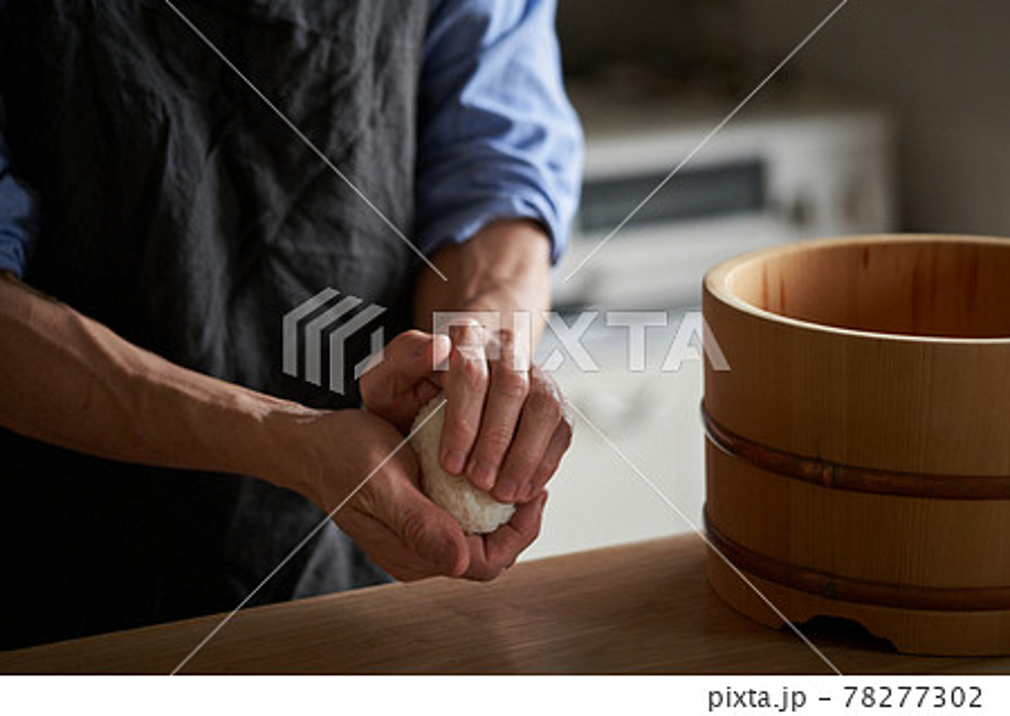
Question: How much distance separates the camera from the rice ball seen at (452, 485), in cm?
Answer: The camera is 111.6 cm from the rice ball seen at (452, 485).

